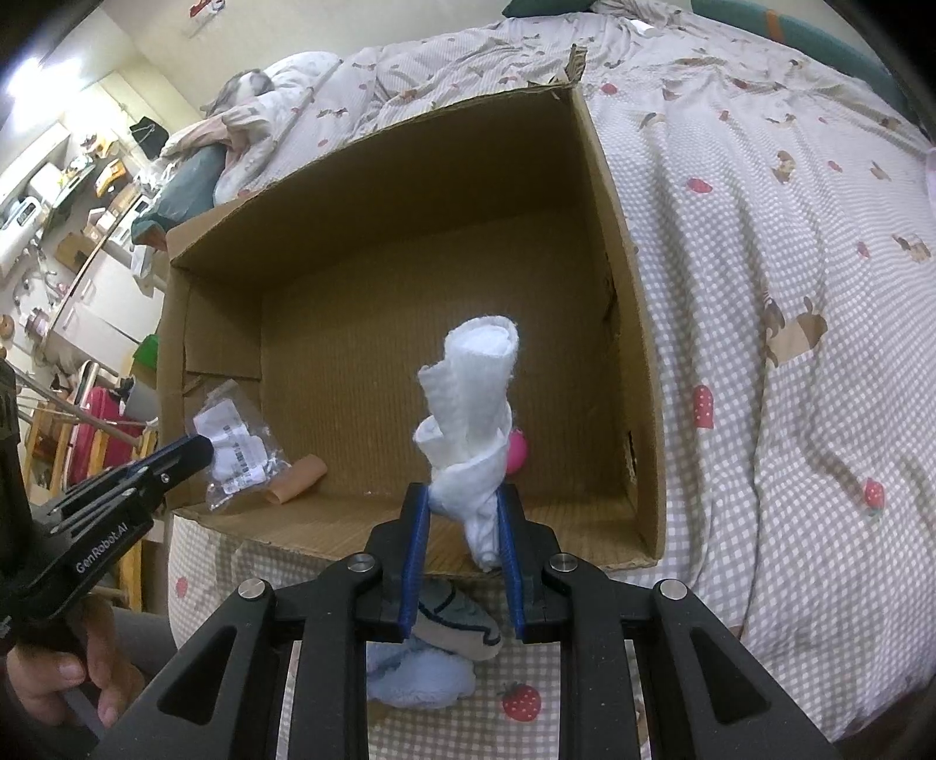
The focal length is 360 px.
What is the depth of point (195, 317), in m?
0.212
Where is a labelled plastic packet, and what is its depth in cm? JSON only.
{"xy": [248, 455], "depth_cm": 19.0}
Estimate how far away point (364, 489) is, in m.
0.234
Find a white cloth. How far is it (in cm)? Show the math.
Position in the image: (466, 431)
Endpoints: (413, 437), (507, 445)
Size in pixels = √((507 - 413)² + (445 - 437)²) = 94 px
Real size ≈ 2.9 cm
Distance from the camera = focal length · real size / size in pixels = 360 · 2.9 / 94 = 11.1 cm
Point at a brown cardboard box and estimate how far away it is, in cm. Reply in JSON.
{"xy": [320, 289], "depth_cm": 26.0}
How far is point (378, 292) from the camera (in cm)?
24.1
